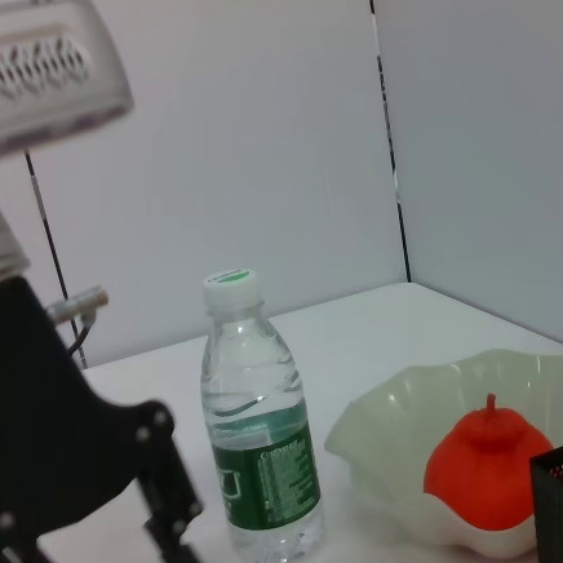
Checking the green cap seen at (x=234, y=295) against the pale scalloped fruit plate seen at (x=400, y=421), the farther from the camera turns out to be the pale scalloped fruit plate.
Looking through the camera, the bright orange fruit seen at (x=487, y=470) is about 451 mm away.
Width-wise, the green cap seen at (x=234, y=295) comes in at 31 mm.
